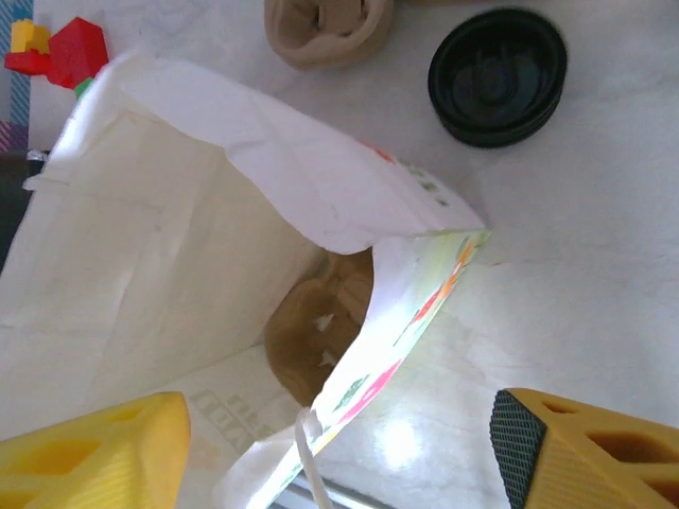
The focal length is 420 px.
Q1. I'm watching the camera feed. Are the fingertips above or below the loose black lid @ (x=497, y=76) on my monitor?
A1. Below.

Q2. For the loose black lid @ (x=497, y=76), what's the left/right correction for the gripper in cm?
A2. 11 centimeters right.

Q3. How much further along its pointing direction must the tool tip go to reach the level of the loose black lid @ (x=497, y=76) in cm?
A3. 26 centimeters.

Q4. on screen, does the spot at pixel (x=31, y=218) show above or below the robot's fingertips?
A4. Above.

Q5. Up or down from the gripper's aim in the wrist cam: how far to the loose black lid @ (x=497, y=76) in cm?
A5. 6 centimeters up.

